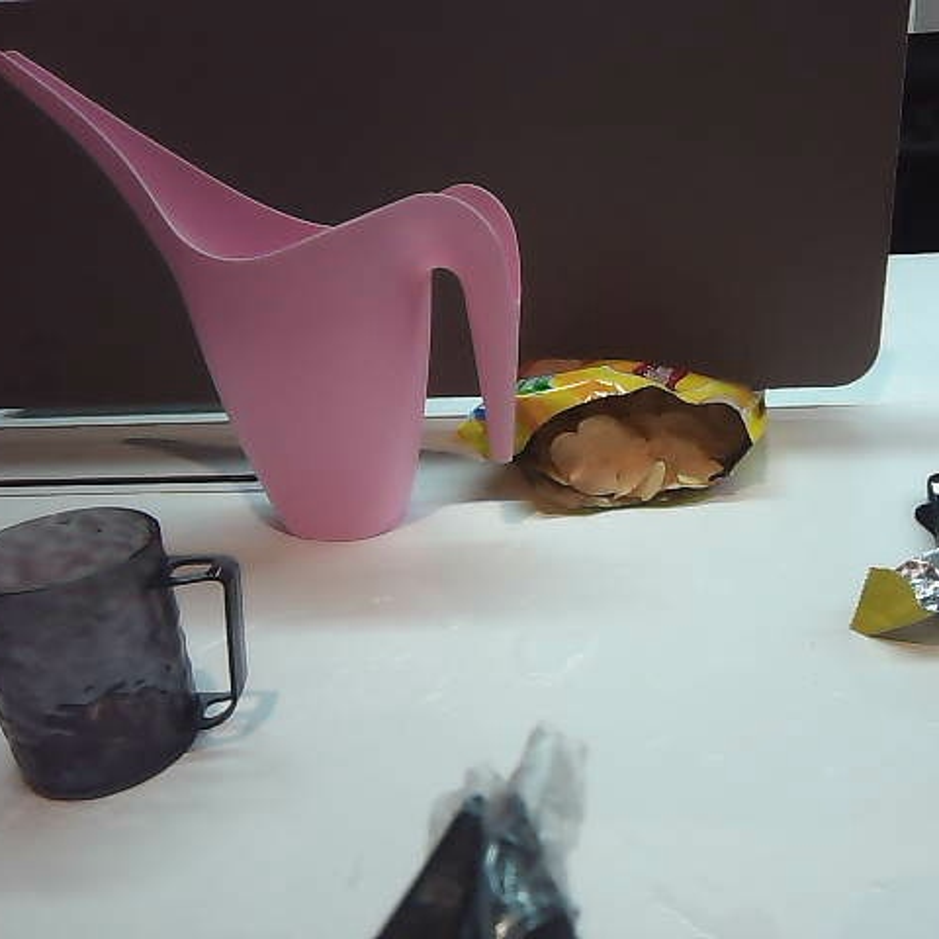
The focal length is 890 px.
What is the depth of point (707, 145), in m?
0.656
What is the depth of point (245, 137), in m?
0.680
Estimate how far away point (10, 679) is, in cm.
34.0
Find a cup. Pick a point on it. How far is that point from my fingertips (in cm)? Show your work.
Where the fingertips would meet: pixel (495, 813), depth ≈ 9.6 cm
Cup: pixel (65, 601), depth ≈ 33.2 cm
Forward = object depth - fingertip depth = 33.2 - 9.6 = 23.6 cm
Right of the fingertips ≈ -18.1 cm
Down from the fingertips ≈ 1.3 cm
Distance = √(forward² + right² + down²) = √(23.6² + (-18.1)² + 1.3²) = 29.8 cm
